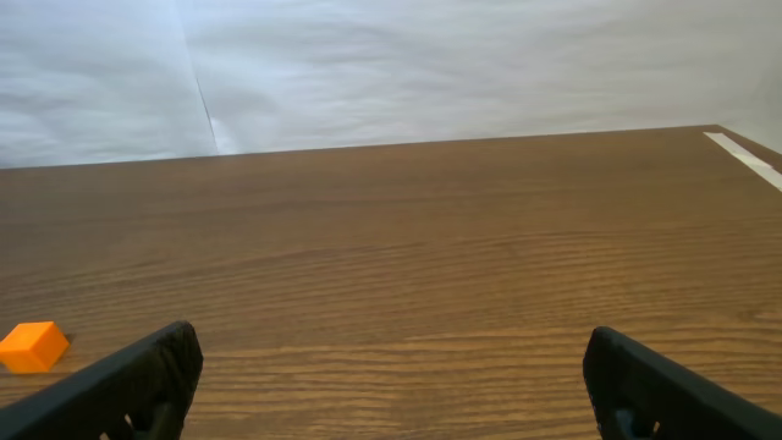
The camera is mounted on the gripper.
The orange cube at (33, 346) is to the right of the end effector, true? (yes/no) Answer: No.
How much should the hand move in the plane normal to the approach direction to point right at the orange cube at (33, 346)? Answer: Left 26.2 centimeters, down 14.2 centimeters.
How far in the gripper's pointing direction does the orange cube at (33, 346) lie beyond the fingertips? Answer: Roughly 13.5 centimeters.
